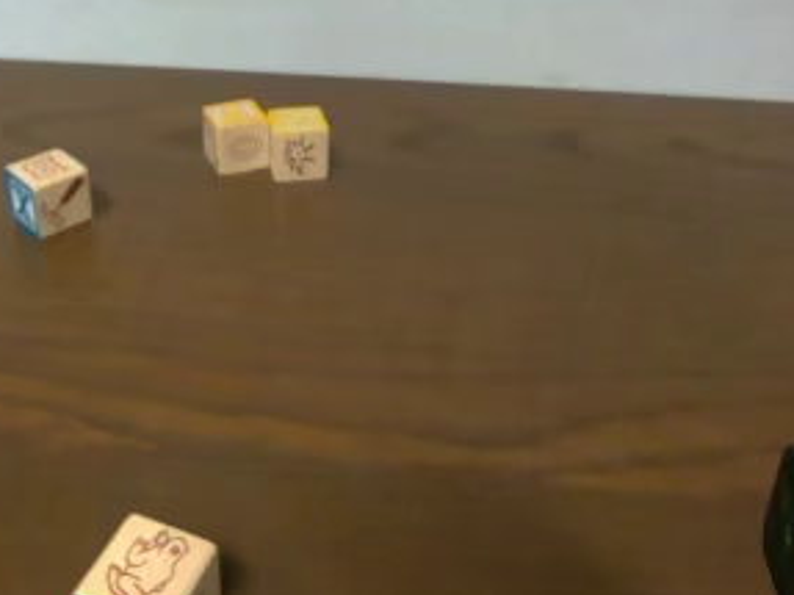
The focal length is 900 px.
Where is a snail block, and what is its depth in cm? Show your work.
Position in the image: (236, 123)
Edges: (236, 101), (236, 172)
Apparent size = 172 - 101 = 71 px
Actual size ~ 3.9 cm
Depth = focal length * actual size / apparent size = 900 * 3.9 / 71 = 49.4 cm
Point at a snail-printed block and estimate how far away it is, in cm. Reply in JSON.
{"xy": [150, 588], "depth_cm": 24.2}
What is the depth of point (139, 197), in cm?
47.3
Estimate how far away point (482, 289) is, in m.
0.407
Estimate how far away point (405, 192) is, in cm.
48.0
